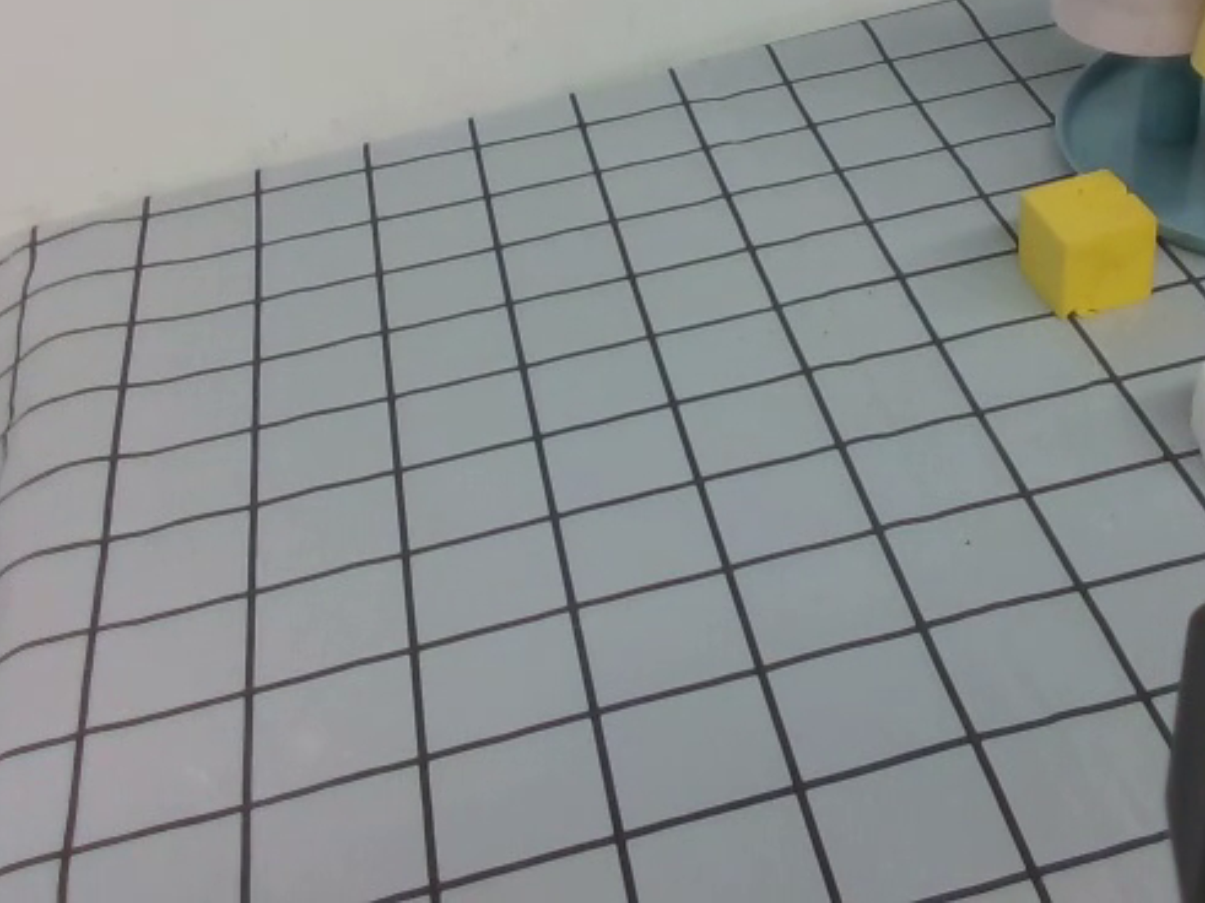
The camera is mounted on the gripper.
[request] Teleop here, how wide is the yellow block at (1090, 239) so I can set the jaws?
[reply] Around 2.0 inches across.
